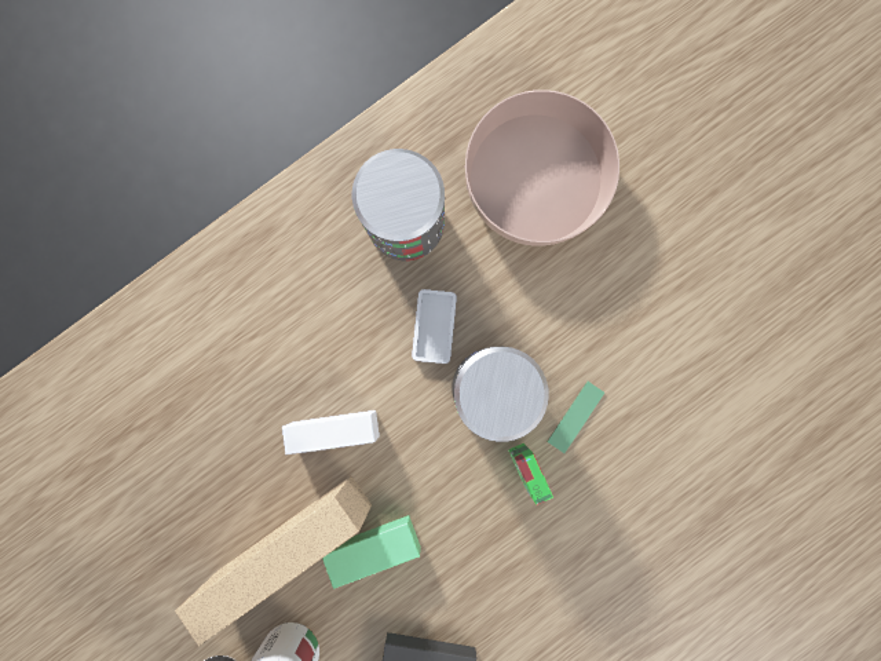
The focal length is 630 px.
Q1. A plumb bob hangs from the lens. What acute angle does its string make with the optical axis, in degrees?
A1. ~3°

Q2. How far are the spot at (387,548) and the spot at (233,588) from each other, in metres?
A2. ~0.134 meters

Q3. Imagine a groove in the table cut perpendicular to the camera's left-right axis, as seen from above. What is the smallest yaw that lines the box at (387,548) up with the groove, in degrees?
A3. ~73°

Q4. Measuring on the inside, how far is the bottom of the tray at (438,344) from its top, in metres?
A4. ~0.008 meters

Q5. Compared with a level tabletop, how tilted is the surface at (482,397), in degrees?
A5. ~0°

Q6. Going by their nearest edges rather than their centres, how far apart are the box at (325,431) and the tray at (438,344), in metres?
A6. ~0.061 meters

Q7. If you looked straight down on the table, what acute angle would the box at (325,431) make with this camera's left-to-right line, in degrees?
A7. ~8°

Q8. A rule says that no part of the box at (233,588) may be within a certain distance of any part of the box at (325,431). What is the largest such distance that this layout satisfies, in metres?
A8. ~0.032 meters

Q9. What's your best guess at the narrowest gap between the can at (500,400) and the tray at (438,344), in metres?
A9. ~0.010 meters

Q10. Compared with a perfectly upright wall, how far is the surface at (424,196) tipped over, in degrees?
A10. ~90°

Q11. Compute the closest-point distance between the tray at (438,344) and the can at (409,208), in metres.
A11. ~0.030 meters

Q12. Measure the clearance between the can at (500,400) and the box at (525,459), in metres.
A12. ~0.023 meters

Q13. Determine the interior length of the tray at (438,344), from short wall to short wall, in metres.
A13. ~0.060 meters

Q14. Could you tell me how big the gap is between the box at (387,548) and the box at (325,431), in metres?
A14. ~0.079 meters

